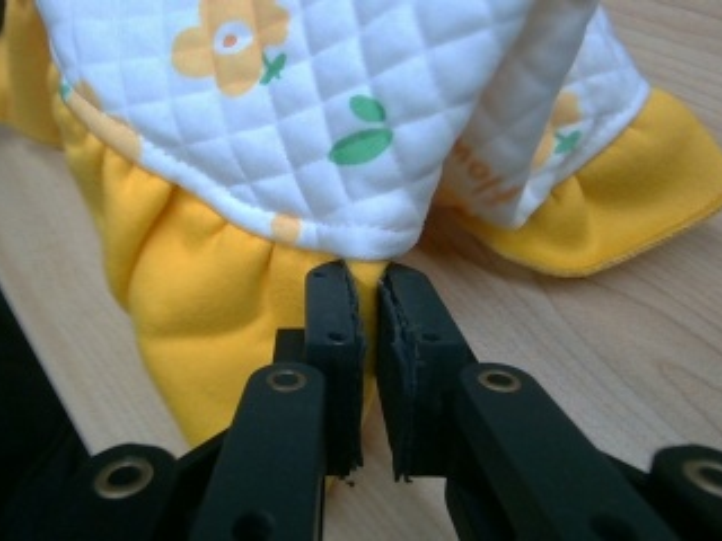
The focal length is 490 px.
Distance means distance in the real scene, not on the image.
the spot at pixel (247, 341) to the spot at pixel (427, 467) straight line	4.9 cm.
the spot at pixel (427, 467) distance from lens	7.9 cm.
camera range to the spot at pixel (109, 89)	11.1 cm.
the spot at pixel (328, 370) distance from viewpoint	7.6 cm.
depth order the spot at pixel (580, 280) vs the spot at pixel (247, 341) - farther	The spot at pixel (580, 280).
